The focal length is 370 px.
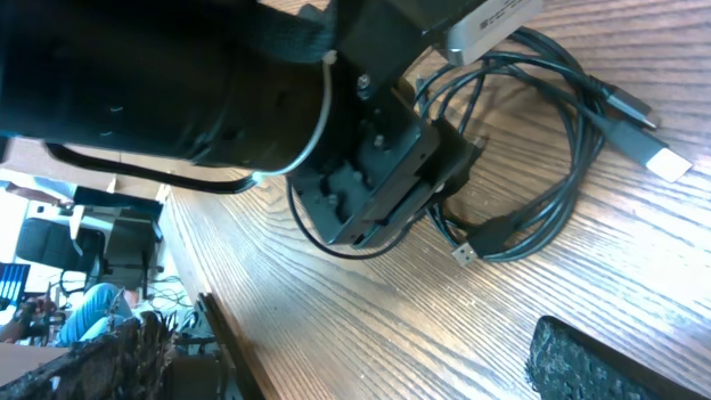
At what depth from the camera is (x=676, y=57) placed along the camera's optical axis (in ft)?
0.648

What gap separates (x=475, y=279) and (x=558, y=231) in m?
0.064

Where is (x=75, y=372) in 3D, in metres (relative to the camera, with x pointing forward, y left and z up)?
(0.063, 0.049, -0.030)

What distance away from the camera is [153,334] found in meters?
0.085

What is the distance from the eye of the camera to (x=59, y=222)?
318.4 cm

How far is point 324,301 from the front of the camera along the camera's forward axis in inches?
14.80

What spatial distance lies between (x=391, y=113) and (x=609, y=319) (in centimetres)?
16.6

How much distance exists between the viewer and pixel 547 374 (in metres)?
0.087

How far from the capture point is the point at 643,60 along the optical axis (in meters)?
0.208

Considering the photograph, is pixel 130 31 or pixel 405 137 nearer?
pixel 130 31

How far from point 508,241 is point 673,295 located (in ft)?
0.280

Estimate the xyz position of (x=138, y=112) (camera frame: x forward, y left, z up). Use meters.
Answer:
(0.097, 0.058, 0.023)

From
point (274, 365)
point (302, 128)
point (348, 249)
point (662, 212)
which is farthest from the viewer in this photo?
point (274, 365)

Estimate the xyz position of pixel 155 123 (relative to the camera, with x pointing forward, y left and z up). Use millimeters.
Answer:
(102, 55, 21)

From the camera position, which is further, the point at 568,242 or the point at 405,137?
the point at 568,242

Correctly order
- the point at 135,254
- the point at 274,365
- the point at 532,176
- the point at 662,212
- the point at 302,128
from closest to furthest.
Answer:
the point at 302,128 → the point at 662,212 → the point at 532,176 → the point at 274,365 → the point at 135,254

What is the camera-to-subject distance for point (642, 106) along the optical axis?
19.9 cm

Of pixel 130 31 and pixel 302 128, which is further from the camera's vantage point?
pixel 302 128

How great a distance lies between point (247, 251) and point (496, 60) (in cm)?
39.8

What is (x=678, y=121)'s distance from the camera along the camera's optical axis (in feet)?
0.629

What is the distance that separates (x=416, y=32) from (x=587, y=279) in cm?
17.0

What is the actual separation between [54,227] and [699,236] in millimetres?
4075

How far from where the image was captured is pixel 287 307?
421 millimetres
